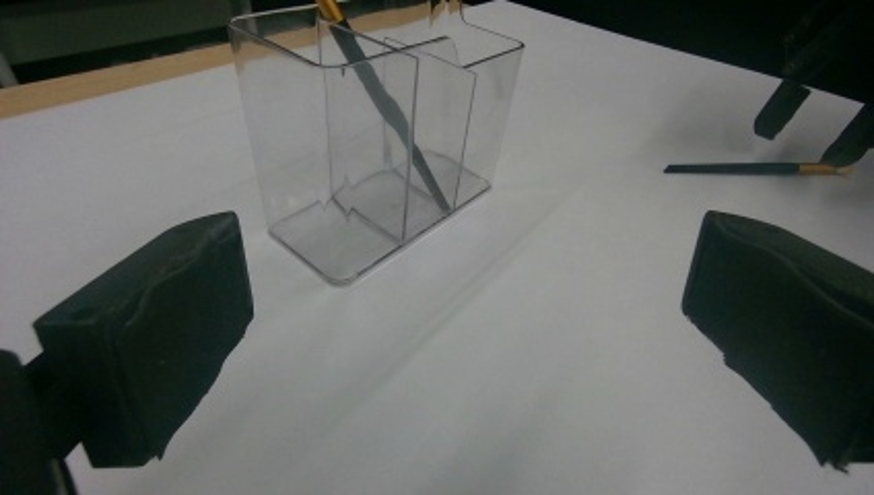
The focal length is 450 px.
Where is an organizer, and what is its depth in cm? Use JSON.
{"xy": [378, 118], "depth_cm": 17.0}
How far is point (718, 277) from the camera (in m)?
0.08
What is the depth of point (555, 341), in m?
0.20
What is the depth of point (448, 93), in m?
0.20
